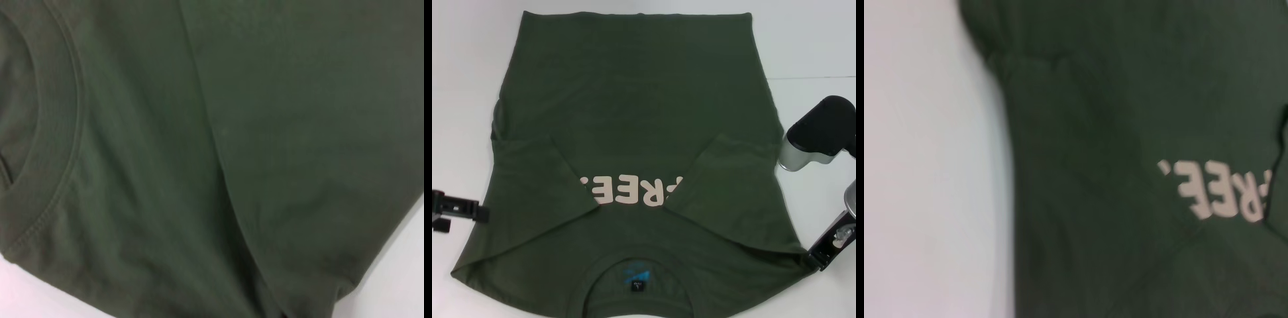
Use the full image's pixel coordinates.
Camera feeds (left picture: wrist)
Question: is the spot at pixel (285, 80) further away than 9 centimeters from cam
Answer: yes

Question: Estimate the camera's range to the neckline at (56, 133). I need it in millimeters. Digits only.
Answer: 215

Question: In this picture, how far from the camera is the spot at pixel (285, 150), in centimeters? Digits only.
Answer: 20.8

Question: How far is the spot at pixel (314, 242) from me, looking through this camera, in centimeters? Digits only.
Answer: 20.0

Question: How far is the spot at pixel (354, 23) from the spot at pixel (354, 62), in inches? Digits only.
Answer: 0.9

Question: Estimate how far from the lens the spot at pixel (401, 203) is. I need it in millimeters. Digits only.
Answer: 203

